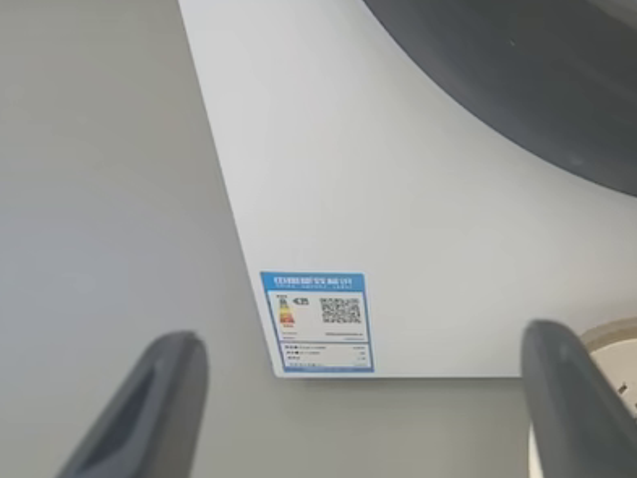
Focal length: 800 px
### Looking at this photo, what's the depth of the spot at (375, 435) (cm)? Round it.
~56 centimeters.

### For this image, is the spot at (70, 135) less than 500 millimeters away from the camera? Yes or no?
No.

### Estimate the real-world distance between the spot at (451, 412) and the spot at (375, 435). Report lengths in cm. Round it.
~6 centimeters.

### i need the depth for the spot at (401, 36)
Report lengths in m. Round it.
~0.33 meters.

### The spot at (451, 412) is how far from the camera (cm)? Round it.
~56 centimeters.

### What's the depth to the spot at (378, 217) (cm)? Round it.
~44 centimeters.

